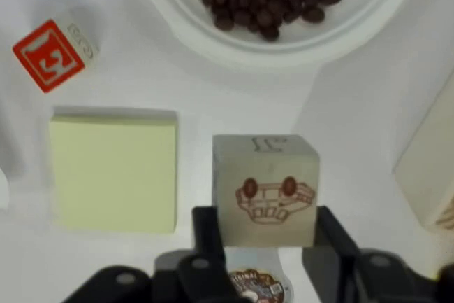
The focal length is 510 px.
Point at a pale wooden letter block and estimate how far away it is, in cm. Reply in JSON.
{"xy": [269, 200], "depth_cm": 15.5}
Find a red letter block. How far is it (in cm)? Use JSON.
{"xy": [49, 55], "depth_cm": 26.6}
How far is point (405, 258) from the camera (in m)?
0.336
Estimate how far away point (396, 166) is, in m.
0.305
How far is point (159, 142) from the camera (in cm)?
30.5
